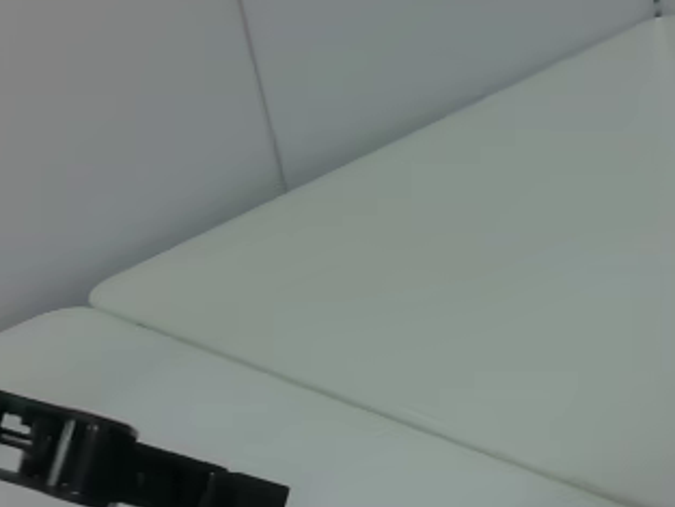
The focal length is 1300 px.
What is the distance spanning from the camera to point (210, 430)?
23.80 inches

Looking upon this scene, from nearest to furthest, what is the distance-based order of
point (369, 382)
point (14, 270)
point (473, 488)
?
point (473, 488) → point (369, 382) → point (14, 270)

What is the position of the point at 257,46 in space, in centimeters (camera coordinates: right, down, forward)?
(-5.3, -13.7, 87.9)

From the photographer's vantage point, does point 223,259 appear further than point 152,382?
Yes

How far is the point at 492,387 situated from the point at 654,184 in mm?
239

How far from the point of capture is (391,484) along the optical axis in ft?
1.725

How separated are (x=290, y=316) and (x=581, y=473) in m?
0.245

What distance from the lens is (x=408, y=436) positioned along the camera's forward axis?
558 mm

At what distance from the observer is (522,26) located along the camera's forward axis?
3.346 feet

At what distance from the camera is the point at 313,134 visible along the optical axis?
3.030ft

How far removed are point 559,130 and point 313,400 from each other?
36.3 centimetres

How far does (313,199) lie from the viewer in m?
0.876

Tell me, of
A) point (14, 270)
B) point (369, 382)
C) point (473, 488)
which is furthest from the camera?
point (14, 270)

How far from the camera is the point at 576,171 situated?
0.817 meters

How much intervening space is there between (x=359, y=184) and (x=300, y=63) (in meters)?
0.092

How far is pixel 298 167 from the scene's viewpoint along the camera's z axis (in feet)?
3.020

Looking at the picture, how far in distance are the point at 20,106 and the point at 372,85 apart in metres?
0.268

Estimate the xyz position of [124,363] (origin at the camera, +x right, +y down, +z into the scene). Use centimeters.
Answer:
(-11.4, 5.9, 69.9)

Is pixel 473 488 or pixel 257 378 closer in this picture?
pixel 473 488

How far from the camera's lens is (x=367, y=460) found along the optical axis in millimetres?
547

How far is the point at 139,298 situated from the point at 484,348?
24.9 cm

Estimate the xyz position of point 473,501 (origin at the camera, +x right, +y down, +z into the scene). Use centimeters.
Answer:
(5.3, 9.6, 50.1)
